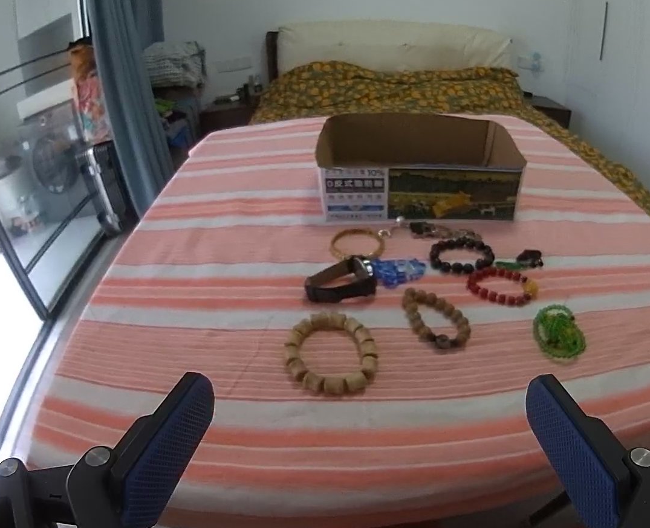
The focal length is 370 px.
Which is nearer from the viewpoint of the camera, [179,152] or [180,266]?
[180,266]

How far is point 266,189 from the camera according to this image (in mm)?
606

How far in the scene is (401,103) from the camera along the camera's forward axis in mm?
2032

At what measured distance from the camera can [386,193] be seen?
0.48 meters

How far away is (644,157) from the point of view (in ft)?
5.43

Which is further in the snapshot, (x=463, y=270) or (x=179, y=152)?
(x=179, y=152)

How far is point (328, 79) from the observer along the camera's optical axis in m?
2.11

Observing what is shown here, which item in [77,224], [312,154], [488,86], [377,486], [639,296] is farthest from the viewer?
[488,86]

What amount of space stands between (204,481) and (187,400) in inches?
7.67

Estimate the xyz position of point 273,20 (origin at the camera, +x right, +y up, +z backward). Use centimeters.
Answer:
(-41.2, 170.0, -220.6)

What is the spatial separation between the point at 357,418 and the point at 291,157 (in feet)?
1.81

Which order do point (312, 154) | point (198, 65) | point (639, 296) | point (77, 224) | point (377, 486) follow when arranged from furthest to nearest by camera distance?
point (198, 65) → point (77, 224) → point (312, 154) → point (639, 296) → point (377, 486)

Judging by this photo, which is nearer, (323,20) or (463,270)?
(463,270)

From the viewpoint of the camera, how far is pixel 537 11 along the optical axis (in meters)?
2.03

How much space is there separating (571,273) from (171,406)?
0.45m

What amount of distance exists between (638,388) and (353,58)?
2.46 metres

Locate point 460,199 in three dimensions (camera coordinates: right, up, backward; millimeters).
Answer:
(180, 88, -473)

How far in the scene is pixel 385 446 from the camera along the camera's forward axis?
25.3 centimetres

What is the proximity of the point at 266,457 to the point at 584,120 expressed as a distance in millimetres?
3115

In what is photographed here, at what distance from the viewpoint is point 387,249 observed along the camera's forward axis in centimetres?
45.4

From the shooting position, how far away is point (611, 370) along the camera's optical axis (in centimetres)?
26.9

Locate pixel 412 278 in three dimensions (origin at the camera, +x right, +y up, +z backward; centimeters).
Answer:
(9.6, -1.6, -40.4)

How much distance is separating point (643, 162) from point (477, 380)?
245.1 cm
